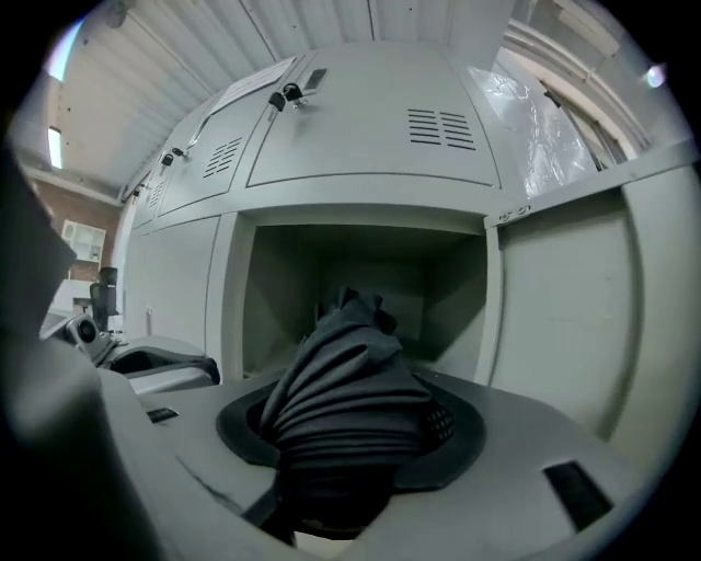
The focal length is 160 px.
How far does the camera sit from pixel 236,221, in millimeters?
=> 152 millimeters
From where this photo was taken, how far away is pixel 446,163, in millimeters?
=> 116 millimeters
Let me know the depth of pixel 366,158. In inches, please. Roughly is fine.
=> 5 inches
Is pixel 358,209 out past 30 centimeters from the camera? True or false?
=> False
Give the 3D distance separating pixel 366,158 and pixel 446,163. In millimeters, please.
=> 72 millimeters
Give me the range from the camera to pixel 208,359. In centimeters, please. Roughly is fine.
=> 8 centimeters
